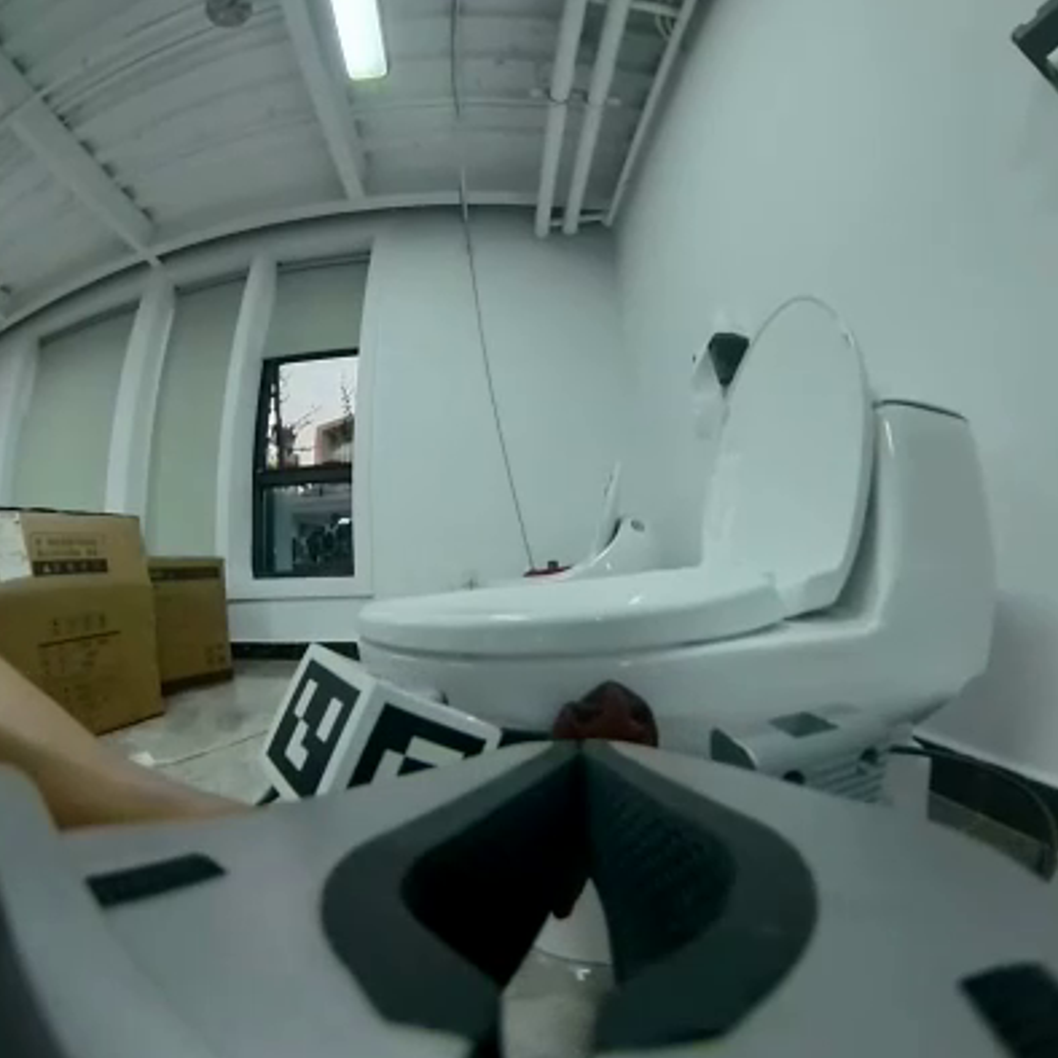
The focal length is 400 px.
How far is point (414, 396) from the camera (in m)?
2.135
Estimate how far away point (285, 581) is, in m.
2.008
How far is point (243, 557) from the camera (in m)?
2.026
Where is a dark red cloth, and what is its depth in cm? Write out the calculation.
Position in the image: (613, 715)
Edges: (561, 709), (655, 715)
Apparent size = √((655 − 561)² + (715 − 709)²) = 94 px
True size ≈ 6.6 cm
Depth = focal length × true size / apparent size = 400 × 6.6 / 94 = 28.1 cm
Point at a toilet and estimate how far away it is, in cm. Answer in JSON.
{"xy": [841, 586], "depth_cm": 36.6}
